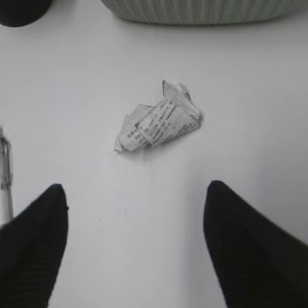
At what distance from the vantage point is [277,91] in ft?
0.835

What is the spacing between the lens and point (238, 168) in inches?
9.72

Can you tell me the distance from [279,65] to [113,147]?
150 mm

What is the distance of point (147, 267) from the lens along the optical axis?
9.59 inches

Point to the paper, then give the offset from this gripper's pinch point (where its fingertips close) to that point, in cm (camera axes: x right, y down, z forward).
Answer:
(158, 125), offset (1.0, -4.3, 11.6)

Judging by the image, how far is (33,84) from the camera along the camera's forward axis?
28.5cm

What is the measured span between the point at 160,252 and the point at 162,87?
0.133m

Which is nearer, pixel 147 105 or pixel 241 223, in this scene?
pixel 241 223

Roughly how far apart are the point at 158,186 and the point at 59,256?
14.6 cm

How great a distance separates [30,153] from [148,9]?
15.7 centimetres

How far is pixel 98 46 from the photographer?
0.284m

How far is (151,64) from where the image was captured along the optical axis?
10.77 inches

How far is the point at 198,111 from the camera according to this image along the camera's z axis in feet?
0.826

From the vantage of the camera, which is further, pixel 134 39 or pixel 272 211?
pixel 134 39

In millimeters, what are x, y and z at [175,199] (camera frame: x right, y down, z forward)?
(17, 35, 249)

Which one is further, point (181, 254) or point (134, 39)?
point (134, 39)

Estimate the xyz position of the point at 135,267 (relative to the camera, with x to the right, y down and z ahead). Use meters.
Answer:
(-0.014, 0.086, 0.245)

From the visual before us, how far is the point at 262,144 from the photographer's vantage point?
24.8cm
